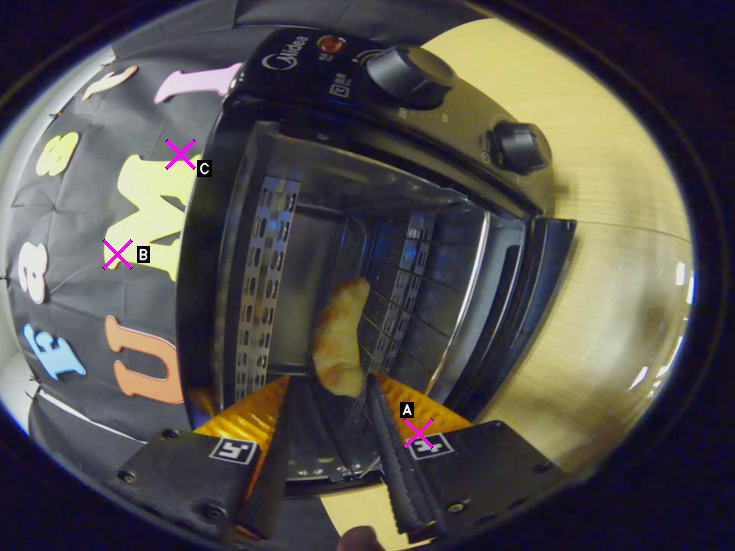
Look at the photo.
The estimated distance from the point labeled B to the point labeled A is 0.72 m.
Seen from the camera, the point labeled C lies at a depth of 0.39 m.
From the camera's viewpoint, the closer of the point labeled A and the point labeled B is the point labeled A.
